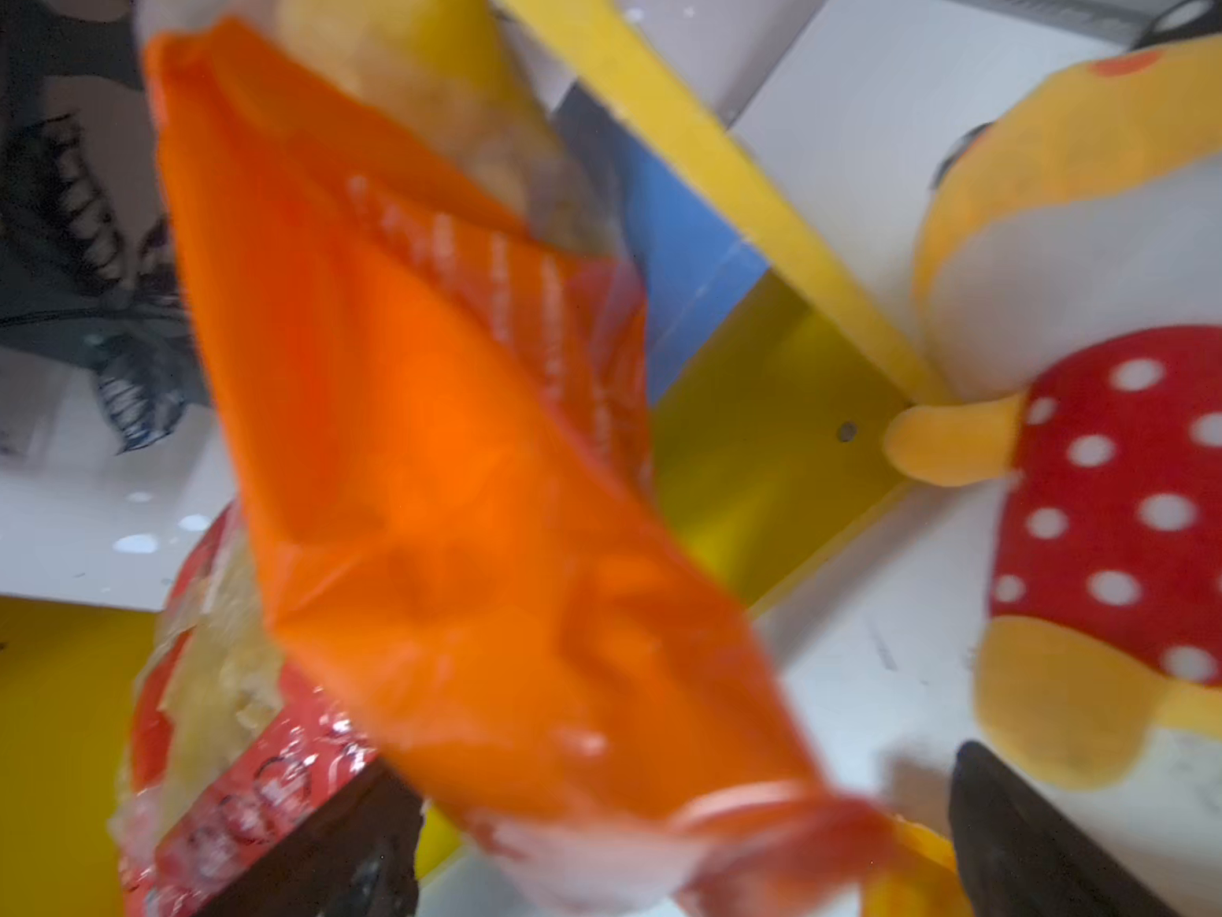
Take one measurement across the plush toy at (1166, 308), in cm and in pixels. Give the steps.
True span ≈ 15.7 cm
Endpoints: (1166, 44), (1166, 725)
Span in the image = 725 - 44 = 681 px
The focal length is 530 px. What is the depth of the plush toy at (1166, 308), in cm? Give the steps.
Distance = focal length × true span / span in the image = 530 × 15.7 / 681 = 12.2 cm
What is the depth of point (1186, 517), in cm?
11.7
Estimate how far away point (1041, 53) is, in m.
0.25
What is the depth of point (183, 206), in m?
0.07
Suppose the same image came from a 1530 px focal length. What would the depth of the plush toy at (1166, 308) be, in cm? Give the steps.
Distance = focal length × true span / span in the image = 1530 × 15.7 / 681 = 35.3 cm
